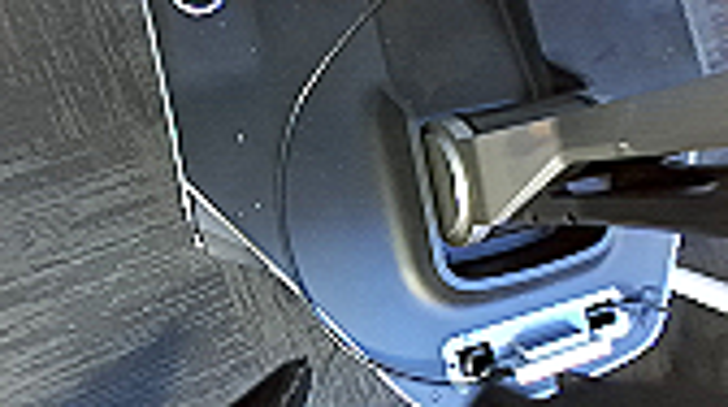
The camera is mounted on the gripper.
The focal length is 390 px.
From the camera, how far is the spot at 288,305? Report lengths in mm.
691 mm

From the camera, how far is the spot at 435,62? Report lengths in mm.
463 mm

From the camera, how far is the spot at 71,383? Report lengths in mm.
615 mm

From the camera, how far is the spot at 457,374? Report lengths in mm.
404 mm

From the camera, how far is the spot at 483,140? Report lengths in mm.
304 mm

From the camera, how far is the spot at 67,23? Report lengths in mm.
599 mm

